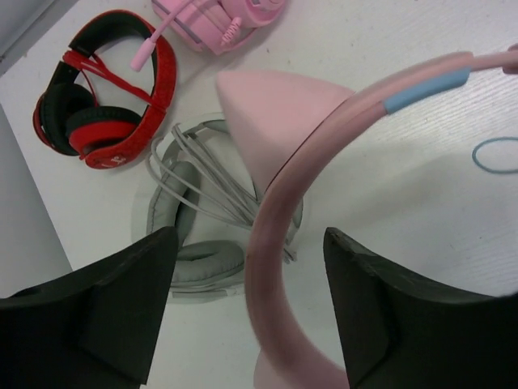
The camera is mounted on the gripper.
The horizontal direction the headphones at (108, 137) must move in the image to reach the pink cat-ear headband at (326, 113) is right.
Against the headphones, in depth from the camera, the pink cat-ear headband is closer.
